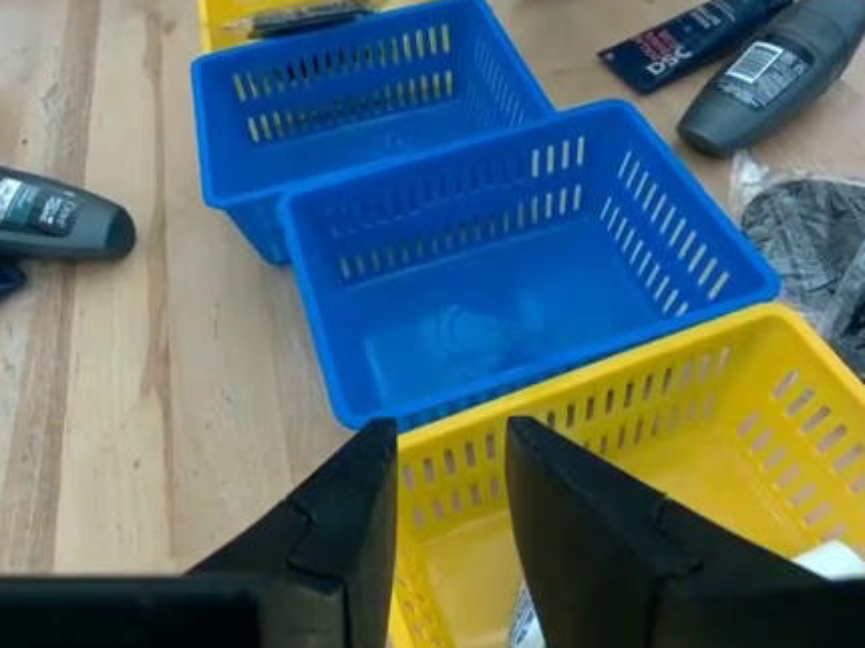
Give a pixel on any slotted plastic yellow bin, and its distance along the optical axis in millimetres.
(x=684, y=467), 235 mm
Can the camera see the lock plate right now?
No
